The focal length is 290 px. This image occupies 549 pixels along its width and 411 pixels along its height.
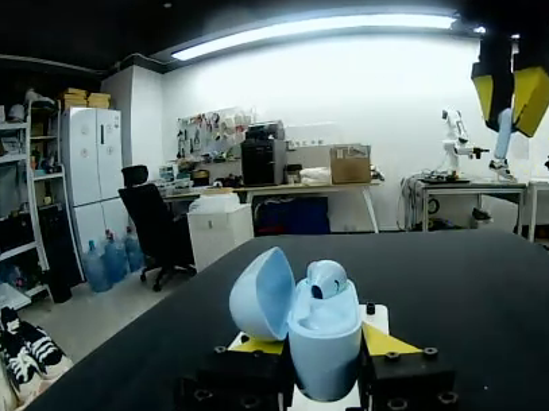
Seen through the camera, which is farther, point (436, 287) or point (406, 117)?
point (406, 117)

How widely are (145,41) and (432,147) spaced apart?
12.648 ft

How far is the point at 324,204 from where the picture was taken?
2.954 m

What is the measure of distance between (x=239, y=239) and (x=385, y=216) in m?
1.596

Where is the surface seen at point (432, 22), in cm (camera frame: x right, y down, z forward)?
(146.2, -189.6, 209.7)

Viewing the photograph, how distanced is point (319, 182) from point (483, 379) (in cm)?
245.9

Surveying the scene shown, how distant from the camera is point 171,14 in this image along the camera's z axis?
2.877 m

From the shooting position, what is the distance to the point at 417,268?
1.383ft

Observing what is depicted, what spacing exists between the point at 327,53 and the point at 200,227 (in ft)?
7.713

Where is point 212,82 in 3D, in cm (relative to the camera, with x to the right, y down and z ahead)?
(-87.1, -160.0, 346.3)

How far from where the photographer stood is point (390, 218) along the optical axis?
289.1 cm

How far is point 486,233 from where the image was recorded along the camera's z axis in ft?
1.778

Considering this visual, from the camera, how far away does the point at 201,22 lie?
289.2 centimetres

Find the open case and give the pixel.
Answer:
[324, 324]

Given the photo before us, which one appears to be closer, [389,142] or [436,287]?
[436,287]

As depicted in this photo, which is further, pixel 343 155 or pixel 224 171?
pixel 224 171

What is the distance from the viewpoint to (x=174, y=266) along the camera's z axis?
2571 mm

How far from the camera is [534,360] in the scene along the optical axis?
0.486 ft
